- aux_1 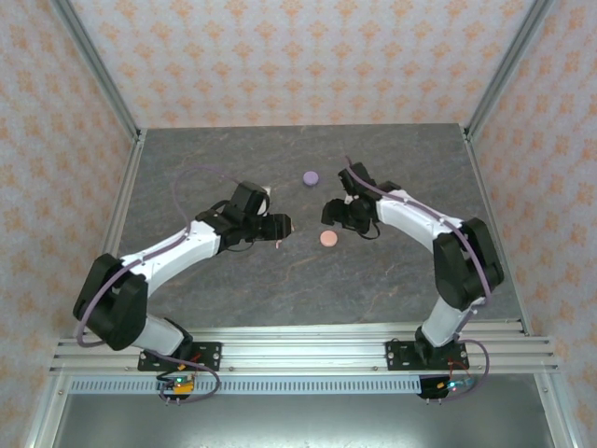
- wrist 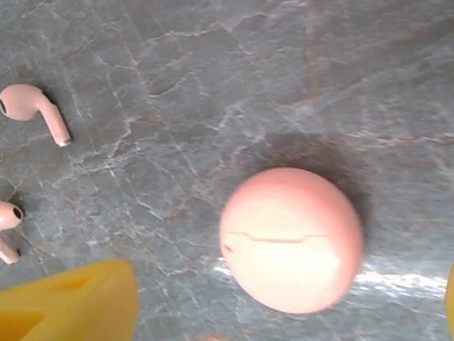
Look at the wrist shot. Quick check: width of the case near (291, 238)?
I'd estimate 4.7 cm.
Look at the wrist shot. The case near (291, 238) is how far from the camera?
About 14.1 cm.
